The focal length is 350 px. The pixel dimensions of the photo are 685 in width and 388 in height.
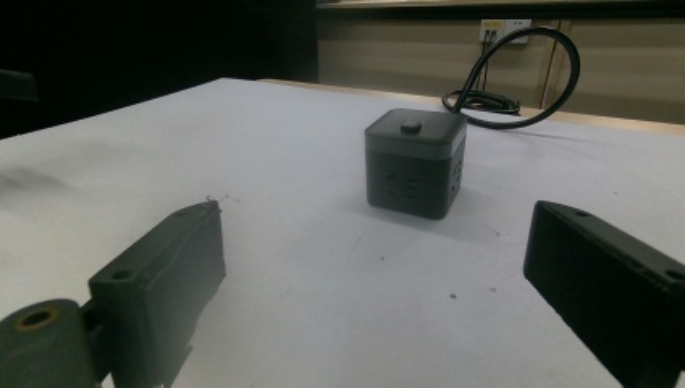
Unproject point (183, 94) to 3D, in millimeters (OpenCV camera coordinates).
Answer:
(-263, -164, 580)

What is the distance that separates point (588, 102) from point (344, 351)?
150.8cm

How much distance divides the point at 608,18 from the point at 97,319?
1533 millimetres

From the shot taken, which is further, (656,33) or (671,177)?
(656,33)

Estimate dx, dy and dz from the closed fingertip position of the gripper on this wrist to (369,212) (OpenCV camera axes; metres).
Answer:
(0.011, 0.007, 0.140)

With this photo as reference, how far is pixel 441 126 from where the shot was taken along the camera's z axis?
0.763 ft

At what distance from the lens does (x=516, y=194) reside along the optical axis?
261 millimetres

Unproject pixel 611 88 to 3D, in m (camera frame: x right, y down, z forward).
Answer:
(0.955, -0.374, 1.234)

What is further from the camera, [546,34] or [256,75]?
[256,75]

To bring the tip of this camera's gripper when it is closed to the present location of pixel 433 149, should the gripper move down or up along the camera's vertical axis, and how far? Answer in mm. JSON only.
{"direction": "up", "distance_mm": 33}

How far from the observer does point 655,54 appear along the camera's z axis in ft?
3.724

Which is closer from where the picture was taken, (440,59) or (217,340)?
(217,340)

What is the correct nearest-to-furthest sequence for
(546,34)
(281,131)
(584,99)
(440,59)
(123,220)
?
(123,220) < (546,34) < (281,131) < (584,99) < (440,59)

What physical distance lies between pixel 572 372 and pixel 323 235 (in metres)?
0.148

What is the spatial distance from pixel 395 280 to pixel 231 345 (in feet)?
0.294

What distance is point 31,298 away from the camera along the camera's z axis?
20.2 cm

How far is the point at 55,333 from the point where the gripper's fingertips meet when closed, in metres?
0.081

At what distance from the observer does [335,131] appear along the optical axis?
0.395 meters

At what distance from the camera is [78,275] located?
0.216m

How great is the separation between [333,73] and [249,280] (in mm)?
1705

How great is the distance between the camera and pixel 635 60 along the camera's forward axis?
116.9 cm

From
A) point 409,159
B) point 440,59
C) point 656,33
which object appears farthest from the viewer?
point 440,59

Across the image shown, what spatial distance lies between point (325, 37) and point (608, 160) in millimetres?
1621

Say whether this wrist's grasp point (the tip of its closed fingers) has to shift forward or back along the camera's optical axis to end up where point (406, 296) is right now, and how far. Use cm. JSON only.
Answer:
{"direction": "forward", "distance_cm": 7.2}

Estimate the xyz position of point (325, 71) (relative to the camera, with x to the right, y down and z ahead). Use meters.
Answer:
(-0.084, -0.623, 1.798)

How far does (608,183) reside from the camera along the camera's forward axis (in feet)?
0.873

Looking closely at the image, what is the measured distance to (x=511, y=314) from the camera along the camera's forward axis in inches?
6.68
